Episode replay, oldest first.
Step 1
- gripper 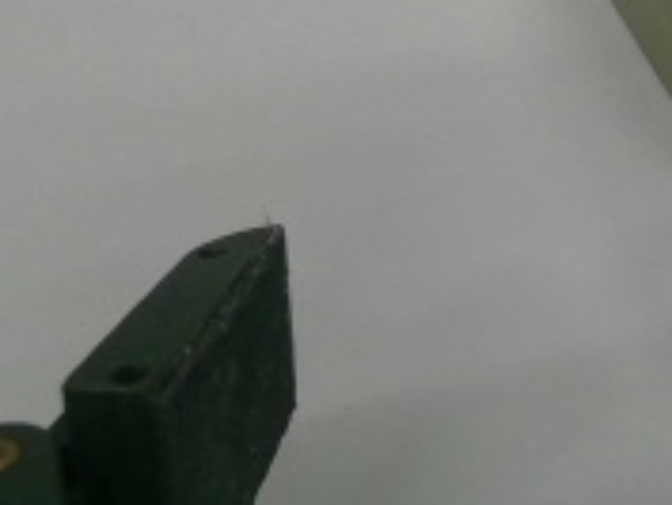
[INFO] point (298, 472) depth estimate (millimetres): 128
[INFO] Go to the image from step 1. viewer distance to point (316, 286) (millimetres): 145
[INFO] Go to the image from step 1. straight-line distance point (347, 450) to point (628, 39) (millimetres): 107
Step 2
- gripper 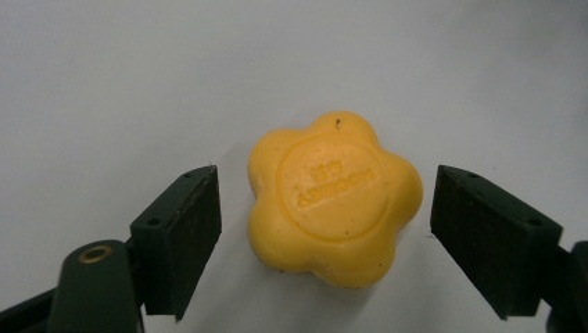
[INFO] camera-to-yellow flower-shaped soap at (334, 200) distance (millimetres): 95
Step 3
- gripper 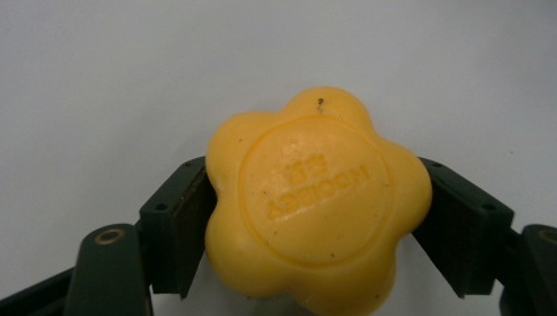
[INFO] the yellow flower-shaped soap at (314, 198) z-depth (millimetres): 60
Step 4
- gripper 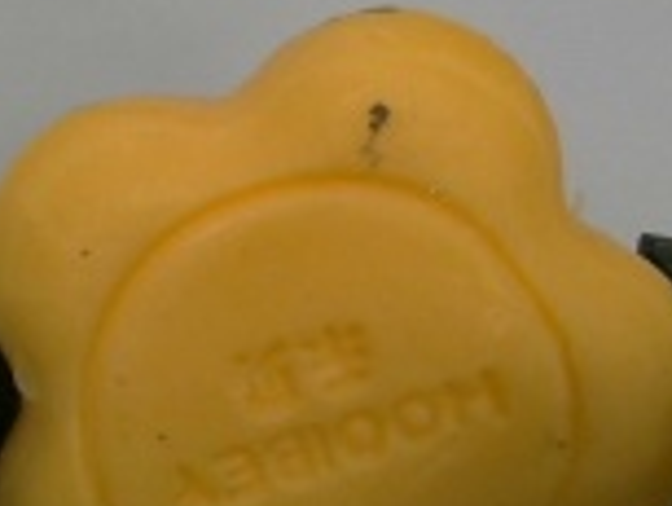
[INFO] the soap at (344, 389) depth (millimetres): 69
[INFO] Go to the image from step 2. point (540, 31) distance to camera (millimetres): 171
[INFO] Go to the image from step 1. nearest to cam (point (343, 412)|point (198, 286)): point (198, 286)
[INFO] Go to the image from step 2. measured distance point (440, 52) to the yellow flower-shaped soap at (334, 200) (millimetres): 122
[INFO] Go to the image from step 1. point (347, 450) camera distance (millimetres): 129
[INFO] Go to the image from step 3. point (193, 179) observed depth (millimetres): 78
